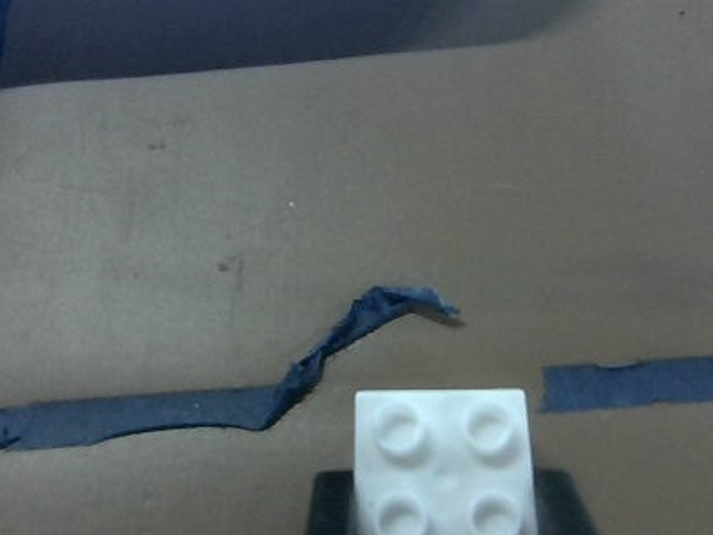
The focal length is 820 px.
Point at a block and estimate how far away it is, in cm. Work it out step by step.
Location: (442, 457)
Endpoints: (355, 489), (530, 485)
Size in the image = sqrt((530 - 355)^2 + (489 - 485)^2) = 175 px
Actual size: about 3.0 cm
Depth = focal length * actual size / size in the image = 820 * 3.0 / 175 = 14.1 cm
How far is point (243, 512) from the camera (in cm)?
16.5
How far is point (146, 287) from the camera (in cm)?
18.9
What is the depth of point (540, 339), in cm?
18.3
